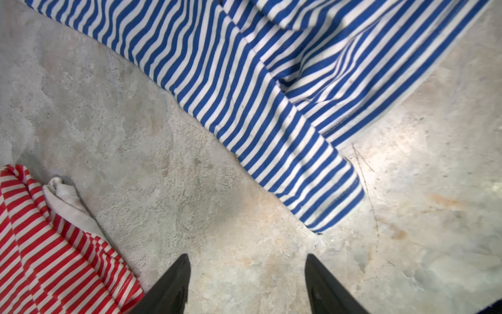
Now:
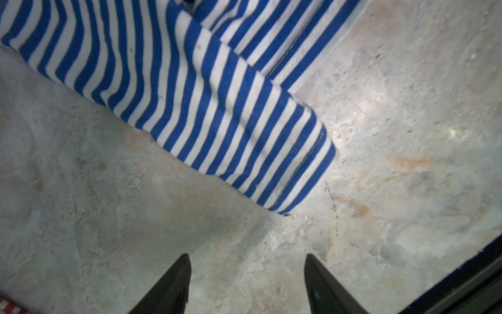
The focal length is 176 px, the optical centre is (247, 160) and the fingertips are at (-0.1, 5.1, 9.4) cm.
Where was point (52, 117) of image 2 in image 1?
[188, 130]
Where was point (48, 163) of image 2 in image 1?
[176, 159]
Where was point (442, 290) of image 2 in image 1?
out of view
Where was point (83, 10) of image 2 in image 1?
[220, 79]
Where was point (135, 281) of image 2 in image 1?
[208, 256]
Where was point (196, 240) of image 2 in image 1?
[262, 233]
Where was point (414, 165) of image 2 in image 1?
[448, 204]
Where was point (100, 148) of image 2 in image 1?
[212, 154]
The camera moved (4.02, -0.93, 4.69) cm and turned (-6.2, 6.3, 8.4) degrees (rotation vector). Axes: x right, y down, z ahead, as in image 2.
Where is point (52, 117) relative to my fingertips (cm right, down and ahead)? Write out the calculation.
In image 1: (188, 130)
Lens distortion: small
With the camera's turn undone = (188, 130) rotated by (6.2, -6.3, -8.4) degrees = (158, 119)
Shift in x = 158 - 52 = 106 px
Pixels from centre = 158 - 247 = -89 px
Depth = (focal length * move right - pixels from centre * move ahead) / shift = (176 * 4.02 - (-89) * 4.69) / 106 = (707.52 - (-417.41)) / 106 = 1124.93 / 106 = 10.6 cm
Right of the camera = (x - centre x) * depth / focal length = (52 - 247) * 10.6 / 176 = -11.7 cm
Down from the camera = (y - centre y) * depth / focal length = (117 - 160) * 10.6 / 176 = -2.6 cm
From the fingertips = (right, down, depth) - fingertips = (-11.7, -2.6, 10.6) - (-0.1, 5.1, 9.4) = (-11.6, -7.7, 1.2) cm
Would closing now pinch that exact spot? no
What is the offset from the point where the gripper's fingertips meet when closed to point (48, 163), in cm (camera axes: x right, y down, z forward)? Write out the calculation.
In image 1: (176, 159)
Lens distortion: small
With the camera's turn undone = (176, 159) rotated by (6.2, -6.3, -8.4) degrees = (151, 152)
Shift in x = 151 - 48 = 103 px
Pixels from centre = 151 - 247 = -96 px
Depth = (focal length * move right - pixels from centre * move ahead) / shift = (176 * 4.02 - (-96) * 4.69) / 103 = (707.52 - (-450.24)) / 103 = 1157.76 / 103 = 11.2 cm
Right of the camera = (x - centre x) * depth / focal length = (48 - 247) * 11.2 / 176 = -12.7 cm
Down from the camera = (y - centre y) * depth / focal length = (163 - 160) * 11.2 / 176 = 0.2 cm
From the fingertips = (right, down, depth) - fingertips = (-12.7, 0.2, 11.2) - (-0.1, 5.1, 9.4) = (-12.6, -4.9, 1.8) cm
Would closing now pinch that exact spot? no
